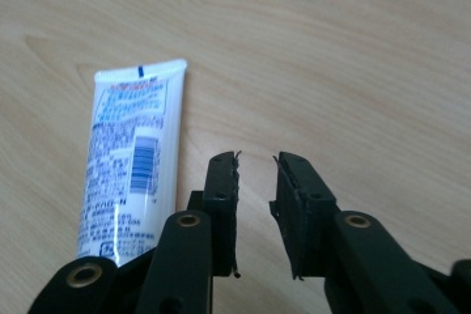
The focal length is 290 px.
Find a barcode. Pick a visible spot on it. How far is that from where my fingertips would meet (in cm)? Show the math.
Where the fingertips would meet: pixel (254, 173), depth: about 11.2 cm
Barcode: pixel (145, 155), depth: about 14.0 cm
Forward = object depth - fingertip depth = 14.0 - 11.2 = 2.8 cm
Right of the fingertips: about -5.2 cm
Down from the fingertips: about -0.7 cm
Distance = sqrt(forward^2 + right^2 + down^2) = sqrt(2.8^2 + (-5.2)^2 + (-0.7)^2) = 5.9 cm
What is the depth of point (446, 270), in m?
0.133
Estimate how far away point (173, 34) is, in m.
0.206
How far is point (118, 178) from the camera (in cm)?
13.2
